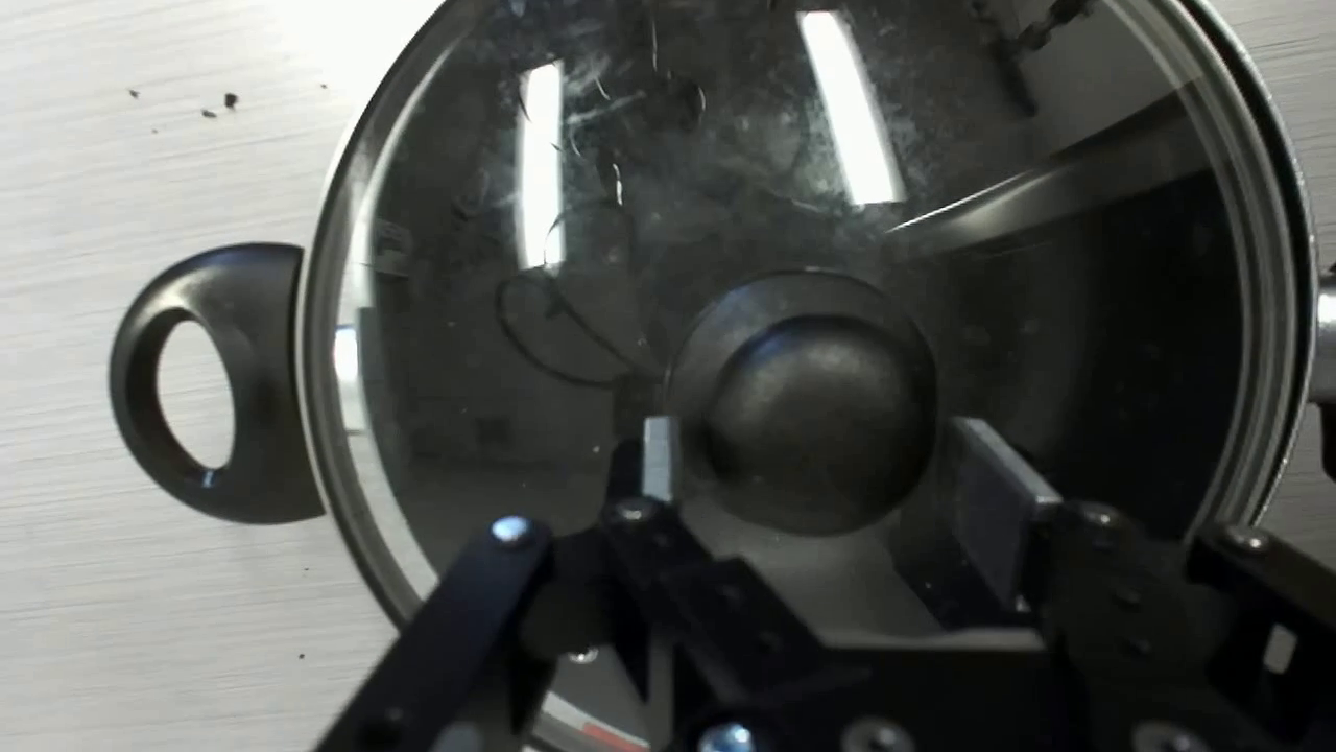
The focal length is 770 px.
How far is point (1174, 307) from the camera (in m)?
0.201
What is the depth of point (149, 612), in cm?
36.0
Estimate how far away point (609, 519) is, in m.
0.122
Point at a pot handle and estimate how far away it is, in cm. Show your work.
Position in the image: (224, 290)
Opposite edges: (200, 253), (221, 517)
Size in pixels = √((221 - 200)² + (517 - 253)²) = 265 px
True size ≈ 7.5 cm
Depth = focal length × true size / size in pixels = 770 × 7.5 / 265 = 21.8 cm
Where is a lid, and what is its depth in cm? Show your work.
Position in the image: (814, 226)
Opposite edges: (305, 319), (1297, 319)
Size in pixels = 1297 - 305 = 992 px
True size ≈ 26.0 cm
Depth = focal length × true size / size in pixels = 770 × 26.0 / 992 = 20.2 cm
